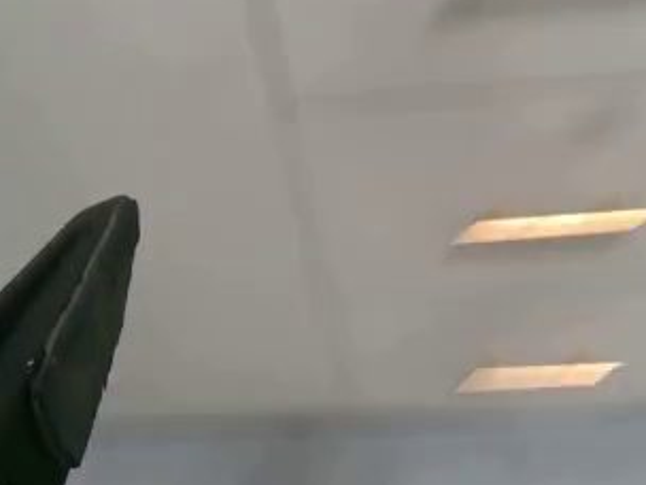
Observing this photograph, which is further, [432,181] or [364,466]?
[364,466]

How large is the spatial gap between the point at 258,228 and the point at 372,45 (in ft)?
0.678

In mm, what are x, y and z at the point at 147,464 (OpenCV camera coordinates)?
(-225, 287, 906)

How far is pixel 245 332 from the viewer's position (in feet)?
2.397

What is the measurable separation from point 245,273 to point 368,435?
13.35 inches

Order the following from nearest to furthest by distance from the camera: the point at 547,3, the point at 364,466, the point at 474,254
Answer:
the point at 547,3
the point at 474,254
the point at 364,466

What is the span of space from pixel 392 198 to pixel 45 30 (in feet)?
0.961

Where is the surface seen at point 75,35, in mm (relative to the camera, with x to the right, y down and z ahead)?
(-172, -145, 486)

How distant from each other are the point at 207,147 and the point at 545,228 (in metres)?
0.296

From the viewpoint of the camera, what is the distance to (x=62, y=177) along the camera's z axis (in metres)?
0.581

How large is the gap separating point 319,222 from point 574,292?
0.267m

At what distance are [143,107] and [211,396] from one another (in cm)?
40.5

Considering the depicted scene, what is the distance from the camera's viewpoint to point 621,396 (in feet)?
2.797

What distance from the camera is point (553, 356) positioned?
0.746 m

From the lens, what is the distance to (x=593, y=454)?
0.829 m

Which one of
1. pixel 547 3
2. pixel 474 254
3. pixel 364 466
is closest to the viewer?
pixel 547 3

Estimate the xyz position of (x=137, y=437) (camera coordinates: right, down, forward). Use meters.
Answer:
(-0.245, 0.258, 0.931)

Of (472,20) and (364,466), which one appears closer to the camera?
(472,20)

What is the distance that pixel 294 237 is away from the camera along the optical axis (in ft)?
2.055

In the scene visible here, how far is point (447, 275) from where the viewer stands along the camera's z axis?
2.160 ft

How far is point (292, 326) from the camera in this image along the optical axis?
720 millimetres

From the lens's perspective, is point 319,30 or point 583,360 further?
point 583,360

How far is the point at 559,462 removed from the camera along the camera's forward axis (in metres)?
0.829
